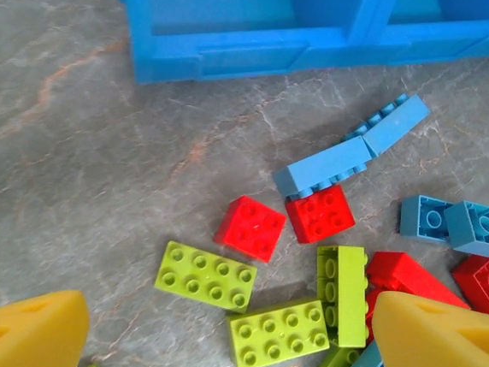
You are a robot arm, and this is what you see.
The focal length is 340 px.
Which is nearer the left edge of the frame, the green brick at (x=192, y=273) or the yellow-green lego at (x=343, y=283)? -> The green brick
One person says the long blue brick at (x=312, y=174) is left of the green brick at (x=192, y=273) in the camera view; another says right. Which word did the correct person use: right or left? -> Right
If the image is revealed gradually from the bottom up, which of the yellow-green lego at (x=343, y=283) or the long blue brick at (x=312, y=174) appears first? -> The yellow-green lego
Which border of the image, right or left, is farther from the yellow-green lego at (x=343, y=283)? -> Left
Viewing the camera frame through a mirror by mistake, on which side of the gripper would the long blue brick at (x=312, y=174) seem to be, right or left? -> Left
